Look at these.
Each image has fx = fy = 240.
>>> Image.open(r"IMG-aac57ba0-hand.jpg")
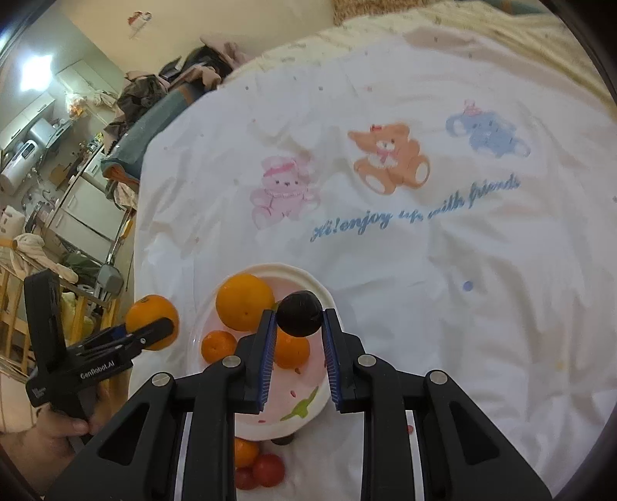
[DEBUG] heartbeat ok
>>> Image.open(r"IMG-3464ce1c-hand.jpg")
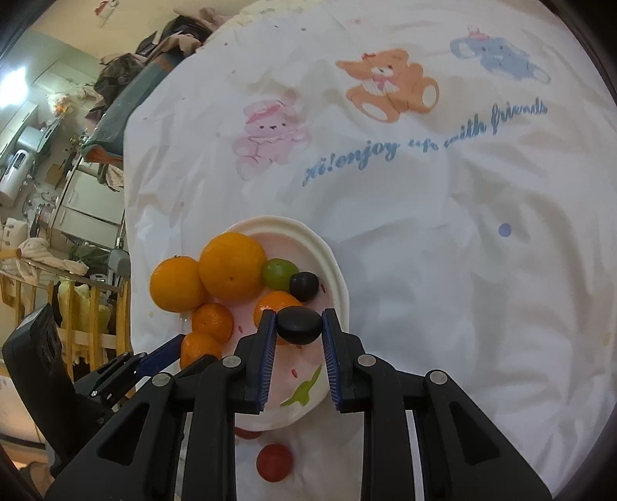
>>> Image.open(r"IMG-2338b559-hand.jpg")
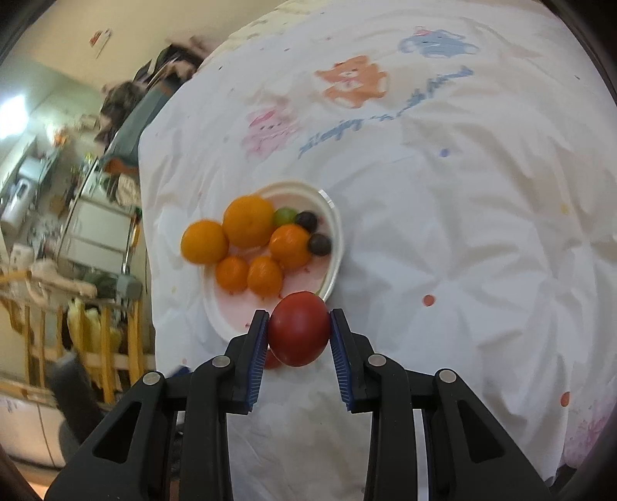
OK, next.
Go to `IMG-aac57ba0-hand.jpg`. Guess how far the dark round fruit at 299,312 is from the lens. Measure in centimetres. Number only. 11.7
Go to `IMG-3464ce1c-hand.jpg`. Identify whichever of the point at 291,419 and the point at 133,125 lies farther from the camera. point at 133,125
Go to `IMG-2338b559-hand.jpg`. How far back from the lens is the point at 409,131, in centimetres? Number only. 21.1
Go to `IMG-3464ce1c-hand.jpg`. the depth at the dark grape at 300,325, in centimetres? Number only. 11.4
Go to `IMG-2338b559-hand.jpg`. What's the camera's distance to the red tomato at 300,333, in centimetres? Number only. 10.5
